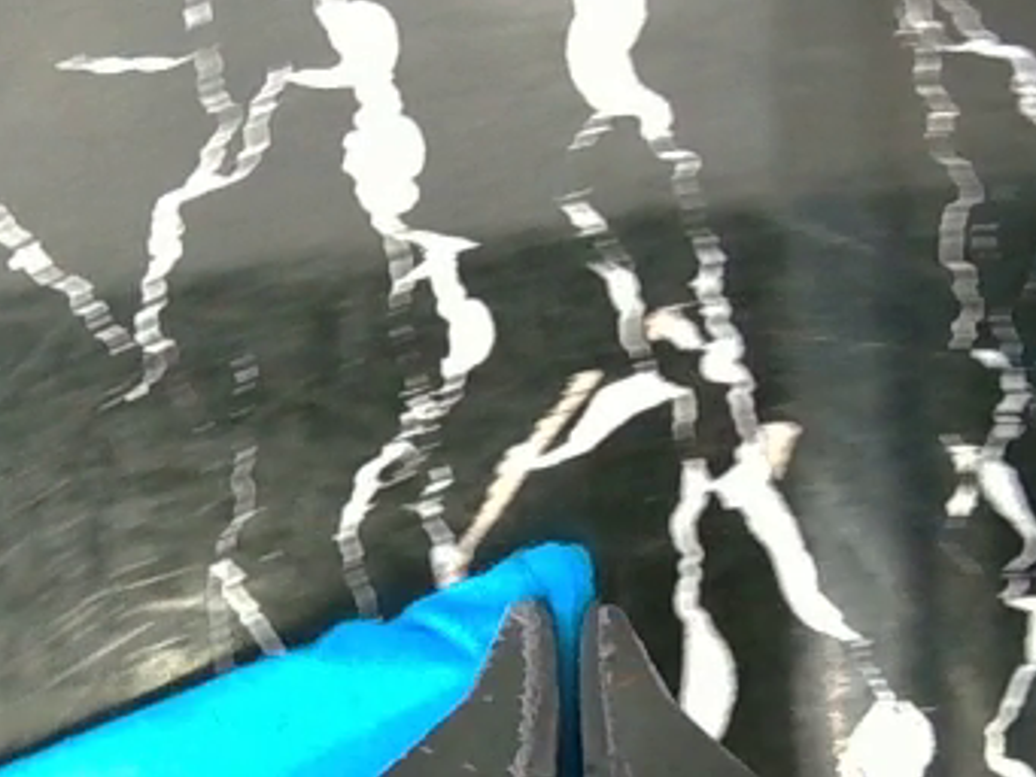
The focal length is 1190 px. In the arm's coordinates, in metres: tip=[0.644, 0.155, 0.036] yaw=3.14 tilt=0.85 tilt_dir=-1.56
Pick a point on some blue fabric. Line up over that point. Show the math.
Blue fabric: at (262, 748)
Where the gripper would land: (573, 615)
Error right in the picture ≈ -0.042 m
Error up in the picture ≈ -0.017 m
Picture right, in the arm's axes = (cos(yaw), sin(yaw)) = (cos(3.14), sin(3.14)) = (-1.000, 0.002)
Picture up, in the arm's axes = (-sin(yaw), cos(yaw)) = (-0.002, -1.000)
Move = error right × picture right + error up × picture up = -0.042 × (-1.000, 0.002) + (-0.017) × (-0.002, -1.000) = (0.042, 0.017) m
Target = tip + move = (0.644, 0.155) + (0.042, 0.017) = (0.686, 0.172) m
Distance to move = √(0.042² + 0.017²) = 0.045 m
Lined up before the move (within 0.02 m)? 0.045 ≥ 0.02, so no
